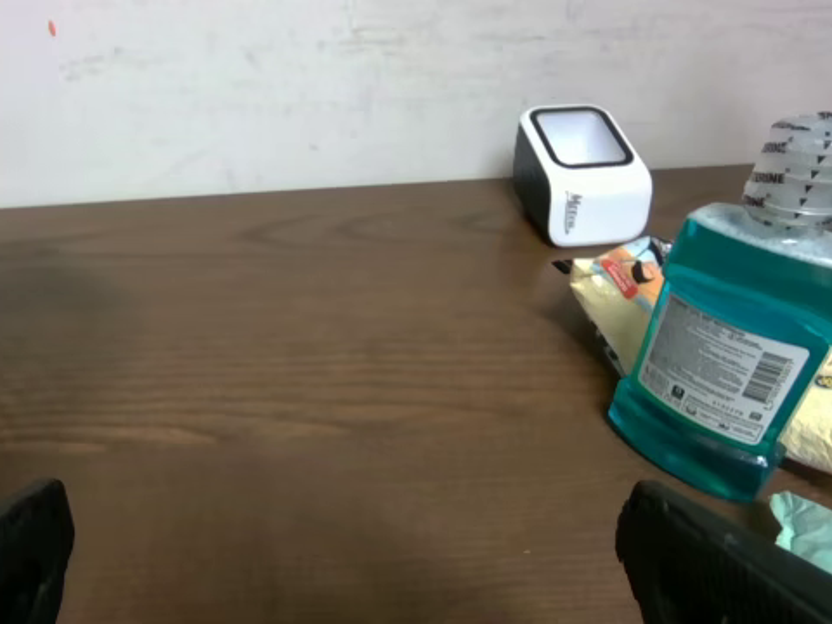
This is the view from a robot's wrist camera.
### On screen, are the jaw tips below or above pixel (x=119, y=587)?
In the frame, the jaw tips are above pixel (x=119, y=587).

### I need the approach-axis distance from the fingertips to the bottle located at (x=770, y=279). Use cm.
I'd say 13.4 centimeters.

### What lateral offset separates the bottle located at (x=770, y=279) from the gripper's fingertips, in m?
That's 0.171 meters to the right.

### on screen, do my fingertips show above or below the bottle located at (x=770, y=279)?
In the image, the fingertips are below the bottle located at (x=770, y=279).

